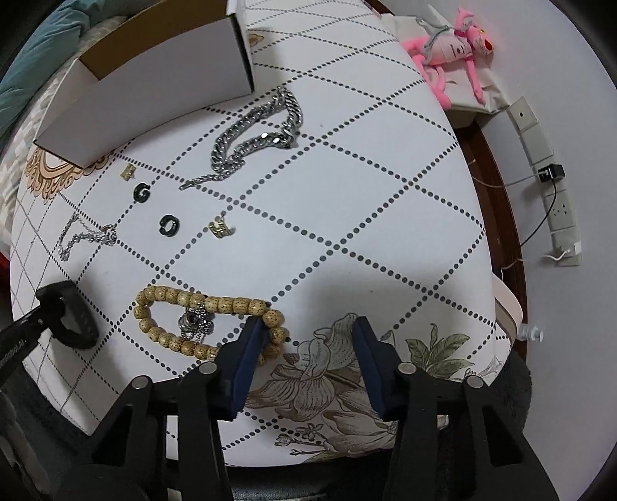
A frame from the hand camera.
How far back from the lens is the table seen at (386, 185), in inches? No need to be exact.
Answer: about 5 inches
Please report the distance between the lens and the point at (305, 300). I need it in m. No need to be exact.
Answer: about 0.13 meters
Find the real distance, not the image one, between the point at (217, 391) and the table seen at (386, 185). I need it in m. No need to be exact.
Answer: about 0.13 meters
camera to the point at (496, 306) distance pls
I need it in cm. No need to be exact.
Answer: about 16 centimeters
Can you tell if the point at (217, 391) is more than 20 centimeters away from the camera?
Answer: no
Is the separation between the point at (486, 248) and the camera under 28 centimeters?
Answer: yes
